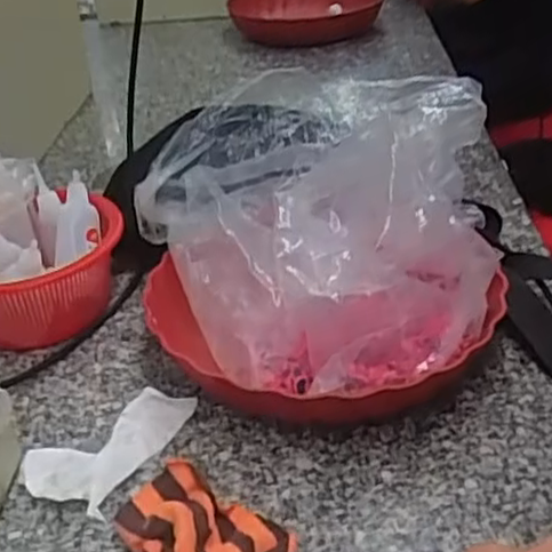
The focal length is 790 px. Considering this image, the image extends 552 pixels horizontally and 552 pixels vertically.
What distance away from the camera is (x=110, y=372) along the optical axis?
22.22 inches

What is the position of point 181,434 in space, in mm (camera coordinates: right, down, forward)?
(-61, 101, 504)

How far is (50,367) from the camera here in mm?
574

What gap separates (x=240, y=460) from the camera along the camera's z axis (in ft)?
1.586

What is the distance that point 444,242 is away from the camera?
20.93 inches

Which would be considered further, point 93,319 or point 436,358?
point 93,319

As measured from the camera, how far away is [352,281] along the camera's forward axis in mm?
468

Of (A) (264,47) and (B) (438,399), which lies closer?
(B) (438,399)

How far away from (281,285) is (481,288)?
133mm

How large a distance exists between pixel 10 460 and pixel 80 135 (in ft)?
1.837

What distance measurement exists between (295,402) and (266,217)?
0.633 ft

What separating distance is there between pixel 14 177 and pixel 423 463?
36.4 cm

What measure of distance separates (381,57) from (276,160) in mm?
581

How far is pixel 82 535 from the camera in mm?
442

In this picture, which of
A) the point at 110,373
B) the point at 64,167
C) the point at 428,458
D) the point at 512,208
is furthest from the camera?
the point at 64,167

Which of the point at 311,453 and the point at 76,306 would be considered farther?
the point at 76,306

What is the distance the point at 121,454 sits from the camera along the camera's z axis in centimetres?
47.9

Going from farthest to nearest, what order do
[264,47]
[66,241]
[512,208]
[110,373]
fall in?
[264,47]
[512,208]
[66,241]
[110,373]

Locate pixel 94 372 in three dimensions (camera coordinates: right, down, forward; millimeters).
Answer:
(-130, 69, 566)

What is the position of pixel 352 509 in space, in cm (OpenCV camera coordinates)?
(4.3, 13.2, 44.5)

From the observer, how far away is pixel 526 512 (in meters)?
0.433

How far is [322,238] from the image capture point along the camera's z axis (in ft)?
1.639

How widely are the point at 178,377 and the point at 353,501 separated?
16.2 centimetres
